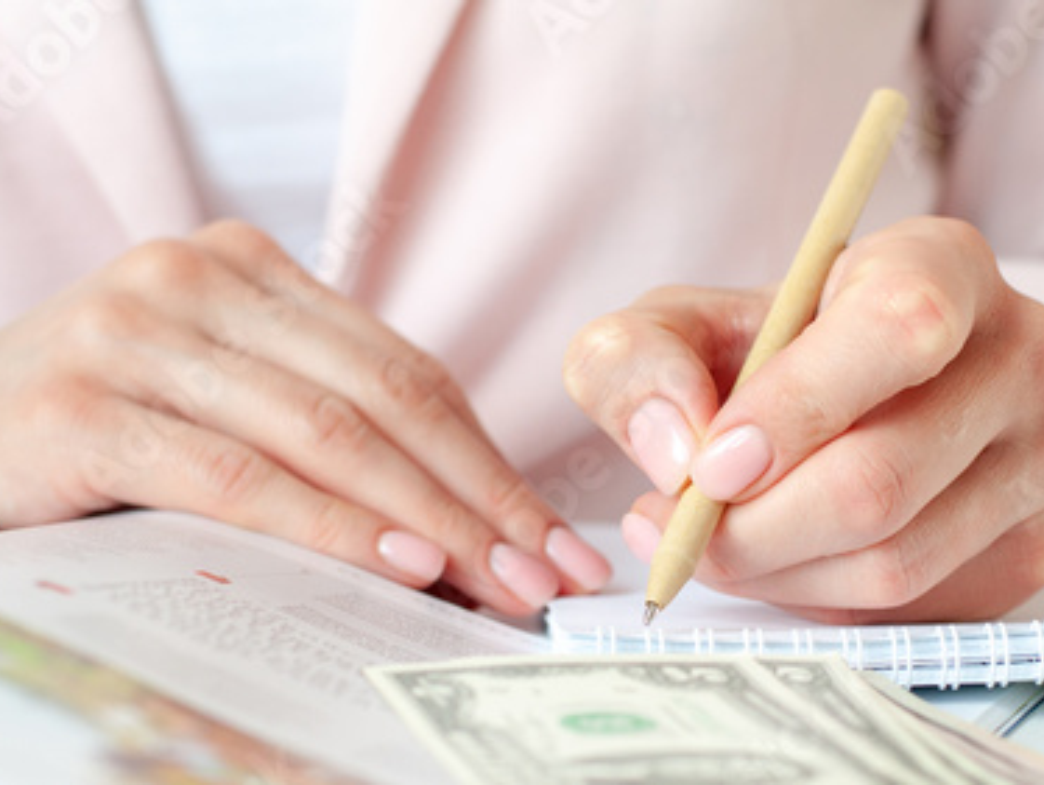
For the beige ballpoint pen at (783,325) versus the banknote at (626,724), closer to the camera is the banknote.
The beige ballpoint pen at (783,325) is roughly 7 mm across.
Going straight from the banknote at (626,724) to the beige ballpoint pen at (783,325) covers 117 mm.
